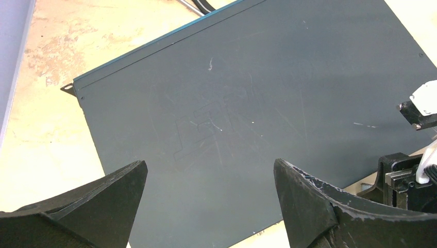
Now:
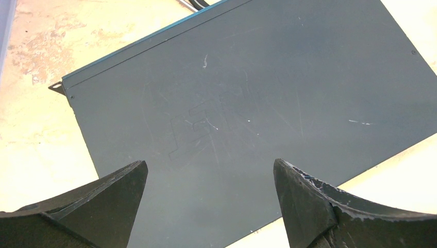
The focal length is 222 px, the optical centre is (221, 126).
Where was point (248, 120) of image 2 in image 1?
[252, 122]
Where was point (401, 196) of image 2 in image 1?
hidden
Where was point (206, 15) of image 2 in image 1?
[212, 19]
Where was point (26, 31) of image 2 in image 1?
[42, 35]
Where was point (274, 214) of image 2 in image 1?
[277, 215]
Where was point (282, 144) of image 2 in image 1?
[285, 146]
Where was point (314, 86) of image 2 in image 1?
[318, 89]
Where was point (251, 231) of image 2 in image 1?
[254, 233]
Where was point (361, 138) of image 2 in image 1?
[366, 141]
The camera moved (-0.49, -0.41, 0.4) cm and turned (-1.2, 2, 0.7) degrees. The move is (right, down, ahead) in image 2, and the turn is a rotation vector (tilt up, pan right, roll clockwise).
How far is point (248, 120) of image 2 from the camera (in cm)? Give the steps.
Same point in image 1: (252, 122)
Lens distortion: small
Corrected for the turn = (252, 122) rotated by (1.2, -2, -0.7) degrees = (244, 117)
Parallax in x = 244 - 248 = -4 px, too small to triangulate
Depth by eye ≈ 28.0 cm
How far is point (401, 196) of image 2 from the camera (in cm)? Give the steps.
Same point in image 1: hidden, so can't triangulate
Depth by eye ≈ 29.7 cm
